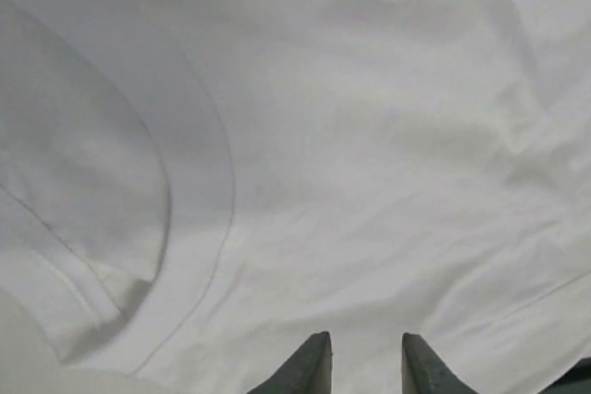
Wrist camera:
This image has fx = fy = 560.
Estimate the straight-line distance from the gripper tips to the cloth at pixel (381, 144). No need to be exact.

7 cm

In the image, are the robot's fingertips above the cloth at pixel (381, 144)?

no

